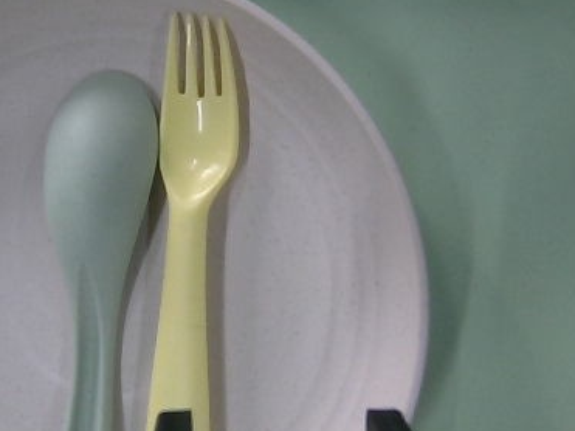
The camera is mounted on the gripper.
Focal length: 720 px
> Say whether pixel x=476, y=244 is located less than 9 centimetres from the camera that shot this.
No
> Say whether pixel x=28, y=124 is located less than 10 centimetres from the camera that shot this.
No
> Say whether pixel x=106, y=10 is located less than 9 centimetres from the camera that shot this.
No
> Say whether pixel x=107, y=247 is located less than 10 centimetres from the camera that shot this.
No
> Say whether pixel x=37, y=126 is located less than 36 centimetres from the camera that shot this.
Yes
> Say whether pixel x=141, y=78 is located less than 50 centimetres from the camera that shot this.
Yes
